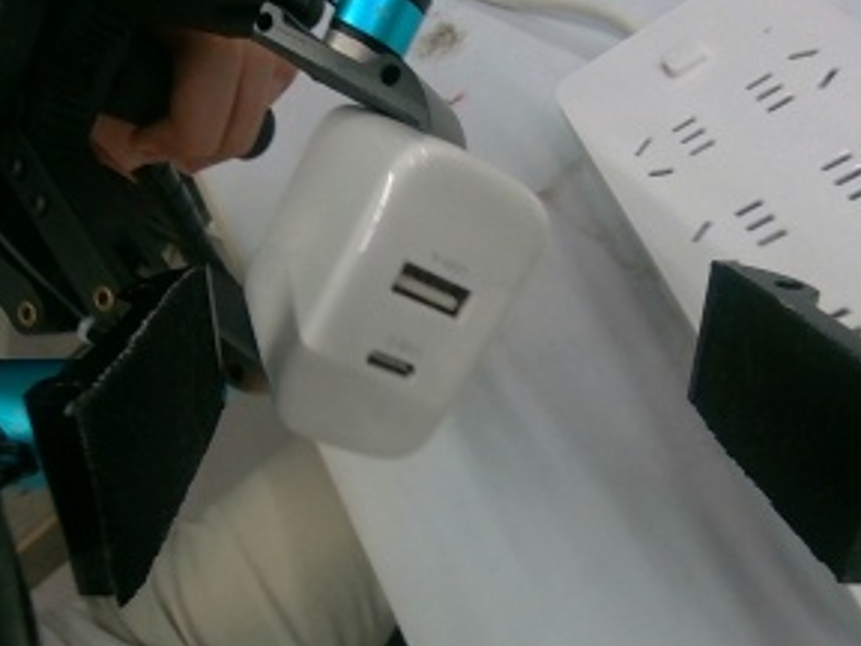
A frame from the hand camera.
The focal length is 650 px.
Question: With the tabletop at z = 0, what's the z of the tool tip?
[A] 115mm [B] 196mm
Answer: [A]

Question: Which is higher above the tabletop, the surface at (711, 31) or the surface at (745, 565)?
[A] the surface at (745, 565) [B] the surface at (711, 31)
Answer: [B]

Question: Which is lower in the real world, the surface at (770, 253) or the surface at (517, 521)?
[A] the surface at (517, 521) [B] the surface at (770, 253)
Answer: [A]

